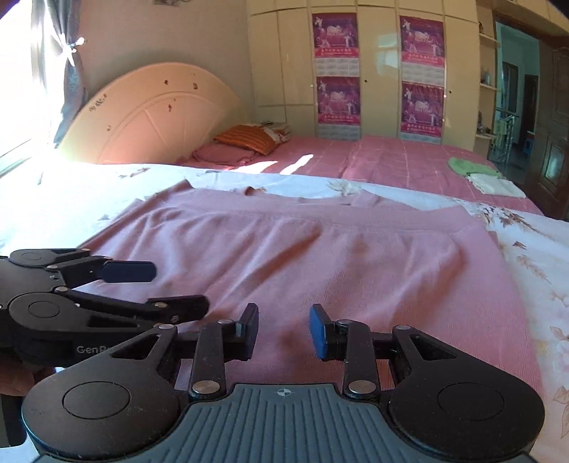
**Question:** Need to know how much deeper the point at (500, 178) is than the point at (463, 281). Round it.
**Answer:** By about 31 in.

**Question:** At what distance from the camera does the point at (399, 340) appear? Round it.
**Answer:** 3 in from the camera.

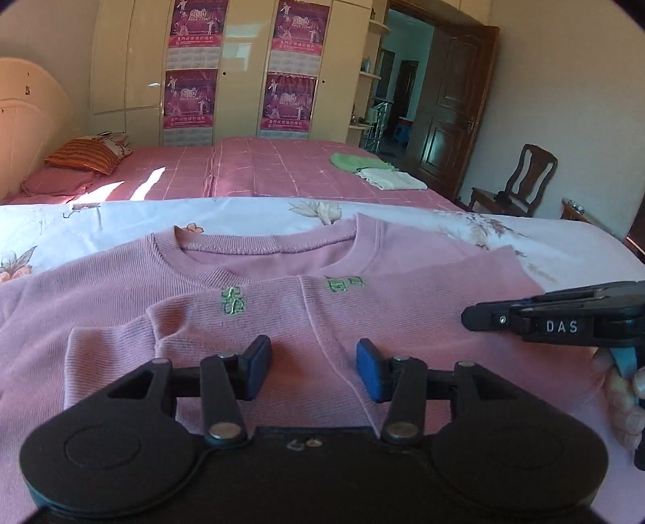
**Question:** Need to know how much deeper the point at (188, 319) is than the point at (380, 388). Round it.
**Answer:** By about 2 in.

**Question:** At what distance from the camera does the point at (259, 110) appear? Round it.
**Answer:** 76 in from the camera.

